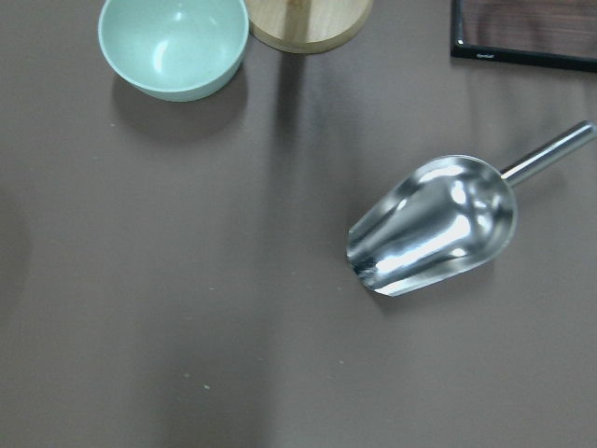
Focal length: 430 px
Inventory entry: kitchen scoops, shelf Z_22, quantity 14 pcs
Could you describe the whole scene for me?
A shiny metal scoop lies on a plain grey-brown surface, with its handle pointing to the upper right. Along the top edge are a pale green bowl, part of a light wooden item, and part of something dark with a black edge. The rest of the surface is mostly empty, with a few small pale specks.
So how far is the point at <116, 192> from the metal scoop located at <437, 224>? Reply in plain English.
approx 296mm
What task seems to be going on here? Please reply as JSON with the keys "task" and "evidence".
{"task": "unclear, nothing is being handled in view", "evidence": "the objects are just resting on the surface"}
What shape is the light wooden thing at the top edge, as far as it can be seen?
Round, with a curved edge
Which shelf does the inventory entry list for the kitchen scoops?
Shelf Z_22
